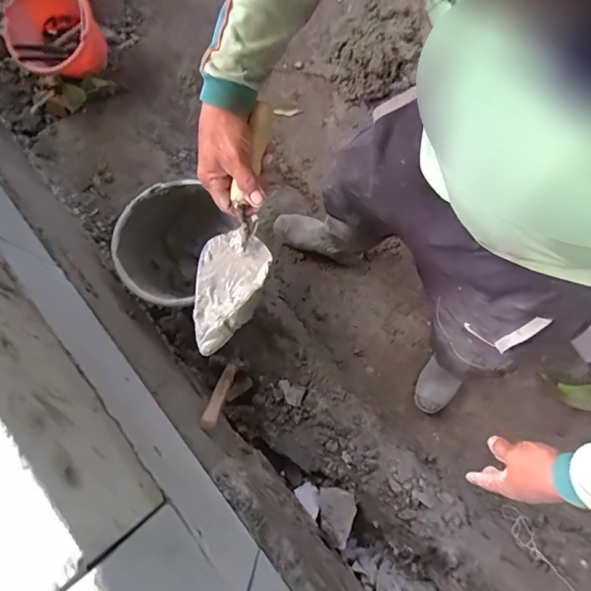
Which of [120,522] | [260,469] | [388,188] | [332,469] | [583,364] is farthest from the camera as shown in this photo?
[583,364]

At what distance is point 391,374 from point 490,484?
2.180 feet

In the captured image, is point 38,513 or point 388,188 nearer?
point 38,513

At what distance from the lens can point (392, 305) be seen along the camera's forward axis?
1291mm

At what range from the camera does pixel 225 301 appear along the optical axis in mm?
528

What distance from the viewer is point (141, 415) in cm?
75.1

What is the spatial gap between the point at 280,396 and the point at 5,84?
1.204 metres

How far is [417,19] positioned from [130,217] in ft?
3.485

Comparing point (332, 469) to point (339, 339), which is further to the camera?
point (339, 339)

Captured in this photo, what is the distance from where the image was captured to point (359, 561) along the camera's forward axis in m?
1.133

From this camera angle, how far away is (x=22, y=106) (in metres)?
1.274

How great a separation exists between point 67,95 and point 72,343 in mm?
767

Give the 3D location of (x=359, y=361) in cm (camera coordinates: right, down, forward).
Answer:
(17.9, 18.2, 122.4)

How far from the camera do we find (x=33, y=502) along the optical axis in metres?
0.350

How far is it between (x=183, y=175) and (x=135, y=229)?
16.14 inches

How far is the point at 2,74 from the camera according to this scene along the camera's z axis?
1301 millimetres

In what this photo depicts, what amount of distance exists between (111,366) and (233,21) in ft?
3.019

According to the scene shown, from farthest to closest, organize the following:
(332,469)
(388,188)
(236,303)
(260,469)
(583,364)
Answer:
(583,364)
(332,469)
(260,469)
(388,188)
(236,303)

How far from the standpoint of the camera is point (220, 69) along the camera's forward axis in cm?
47.9

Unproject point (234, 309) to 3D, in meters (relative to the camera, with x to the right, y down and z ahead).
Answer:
(-0.070, 0.017, 0.511)

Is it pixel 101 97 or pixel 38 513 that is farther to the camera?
pixel 101 97

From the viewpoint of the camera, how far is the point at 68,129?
1.301 m

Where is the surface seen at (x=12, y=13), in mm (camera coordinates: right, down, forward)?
(-927, -925, 1444)
